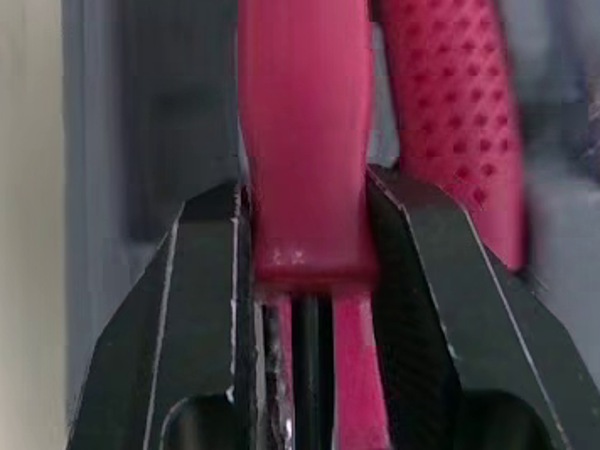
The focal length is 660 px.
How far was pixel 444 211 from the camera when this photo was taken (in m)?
0.08

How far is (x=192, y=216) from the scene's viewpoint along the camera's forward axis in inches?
3.19

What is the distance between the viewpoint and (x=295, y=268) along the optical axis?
0.274 feet

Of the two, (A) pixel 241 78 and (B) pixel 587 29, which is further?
(B) pixel 587 29

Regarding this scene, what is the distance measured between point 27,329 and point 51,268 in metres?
0.01

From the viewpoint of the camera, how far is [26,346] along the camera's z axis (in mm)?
127

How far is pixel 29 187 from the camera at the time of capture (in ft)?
0.42

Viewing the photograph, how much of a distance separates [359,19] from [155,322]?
0.06 metres

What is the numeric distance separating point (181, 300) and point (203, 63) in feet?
0.21

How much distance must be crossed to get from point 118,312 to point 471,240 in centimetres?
3.8

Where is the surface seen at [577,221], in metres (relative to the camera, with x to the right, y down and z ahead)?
(0.050, -0.001, 0.123)

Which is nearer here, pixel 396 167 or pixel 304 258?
pixel 304 258

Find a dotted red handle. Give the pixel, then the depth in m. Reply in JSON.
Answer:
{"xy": [439, 58], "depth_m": 0.119}

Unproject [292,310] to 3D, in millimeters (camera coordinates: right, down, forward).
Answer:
(-1, 11, 88)

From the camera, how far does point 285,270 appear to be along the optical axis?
3.29 inches

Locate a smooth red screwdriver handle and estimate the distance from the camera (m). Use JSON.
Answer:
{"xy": [302, 88], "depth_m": 0.090}

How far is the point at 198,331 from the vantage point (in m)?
0.06

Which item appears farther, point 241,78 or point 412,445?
point 241,78

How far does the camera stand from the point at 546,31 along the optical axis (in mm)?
128
